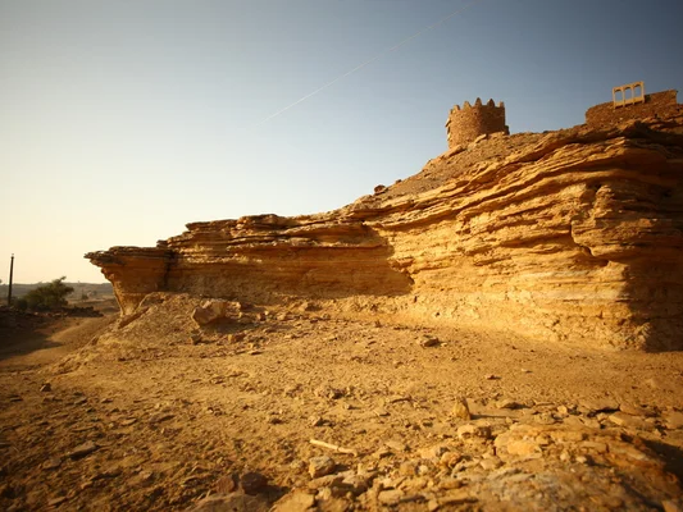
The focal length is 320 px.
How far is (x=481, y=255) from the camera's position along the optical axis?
34.1 ft

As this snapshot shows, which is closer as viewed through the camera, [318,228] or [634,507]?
[634,507]

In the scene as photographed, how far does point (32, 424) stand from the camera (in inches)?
198

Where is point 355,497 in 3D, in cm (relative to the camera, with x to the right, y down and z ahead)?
(13, 220, 294)

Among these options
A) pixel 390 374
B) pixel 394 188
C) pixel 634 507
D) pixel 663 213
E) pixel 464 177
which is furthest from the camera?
pixel 394 188

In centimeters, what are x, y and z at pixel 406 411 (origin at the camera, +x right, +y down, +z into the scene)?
(99, 237, 488)

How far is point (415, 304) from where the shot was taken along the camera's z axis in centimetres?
1220

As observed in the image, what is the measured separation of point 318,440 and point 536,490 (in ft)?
8.24

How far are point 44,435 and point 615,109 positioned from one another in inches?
829

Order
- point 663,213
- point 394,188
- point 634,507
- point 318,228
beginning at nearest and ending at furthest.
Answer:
point 634,507
point 663,213
point 318,228
point 394,188

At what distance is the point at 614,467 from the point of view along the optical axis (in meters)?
2.67

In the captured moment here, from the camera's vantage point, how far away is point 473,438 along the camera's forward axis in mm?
3731

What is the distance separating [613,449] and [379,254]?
1072 cm

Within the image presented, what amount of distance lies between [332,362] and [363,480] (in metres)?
4.80

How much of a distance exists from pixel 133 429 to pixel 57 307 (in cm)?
4092

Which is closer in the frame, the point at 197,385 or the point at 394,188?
the point at 197,385

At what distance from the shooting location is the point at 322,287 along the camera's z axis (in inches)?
570

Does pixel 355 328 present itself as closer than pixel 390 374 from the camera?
No

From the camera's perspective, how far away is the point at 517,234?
9262 mm

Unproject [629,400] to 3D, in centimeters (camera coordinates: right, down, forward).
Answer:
(441, 221, 491)

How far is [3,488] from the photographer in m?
3.49

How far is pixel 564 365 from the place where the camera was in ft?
21.3

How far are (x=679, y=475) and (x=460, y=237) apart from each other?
346 inches
